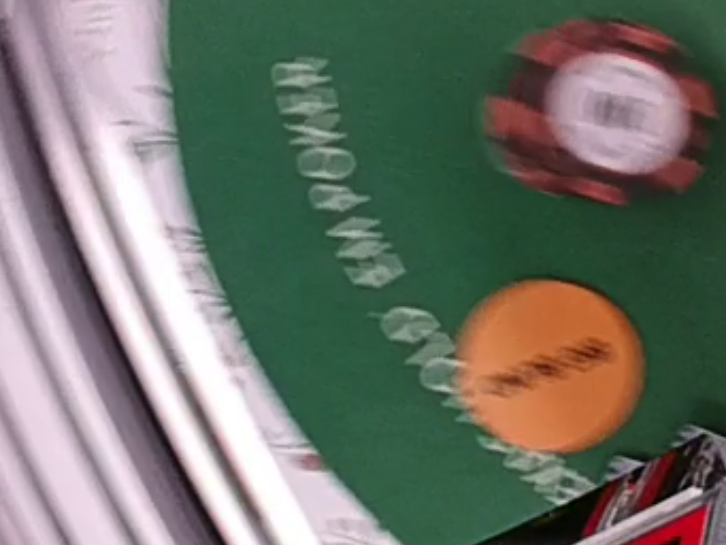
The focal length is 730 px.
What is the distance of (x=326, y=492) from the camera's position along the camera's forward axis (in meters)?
0.216

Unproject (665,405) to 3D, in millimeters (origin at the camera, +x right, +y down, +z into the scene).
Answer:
(85, 38, 192)

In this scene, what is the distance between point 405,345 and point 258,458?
0.198 ft

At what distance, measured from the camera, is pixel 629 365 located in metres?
0.192

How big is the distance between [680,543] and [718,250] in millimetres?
138

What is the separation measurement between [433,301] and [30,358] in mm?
143

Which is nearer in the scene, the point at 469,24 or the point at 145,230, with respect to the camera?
the point at 469,24

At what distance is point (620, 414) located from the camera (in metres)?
0.193

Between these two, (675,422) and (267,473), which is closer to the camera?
(675,422)

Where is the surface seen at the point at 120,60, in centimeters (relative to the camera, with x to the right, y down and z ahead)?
(-8.2, -7.0, 22.7)

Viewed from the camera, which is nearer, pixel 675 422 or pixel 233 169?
pixel 675 422

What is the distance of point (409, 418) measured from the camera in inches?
8.19

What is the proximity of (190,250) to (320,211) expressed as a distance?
44 millimetres

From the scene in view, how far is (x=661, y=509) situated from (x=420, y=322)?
0.136 m

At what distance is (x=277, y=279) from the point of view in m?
0.216

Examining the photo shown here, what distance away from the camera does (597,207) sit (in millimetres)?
194

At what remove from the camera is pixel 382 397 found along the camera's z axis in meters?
0.210

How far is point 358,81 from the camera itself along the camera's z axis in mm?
207

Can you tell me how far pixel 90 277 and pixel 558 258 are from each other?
5.98 inches

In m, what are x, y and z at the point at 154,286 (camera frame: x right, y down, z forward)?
(-0.067, 0.004, 0.227)

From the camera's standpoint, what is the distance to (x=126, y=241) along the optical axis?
0.229 m
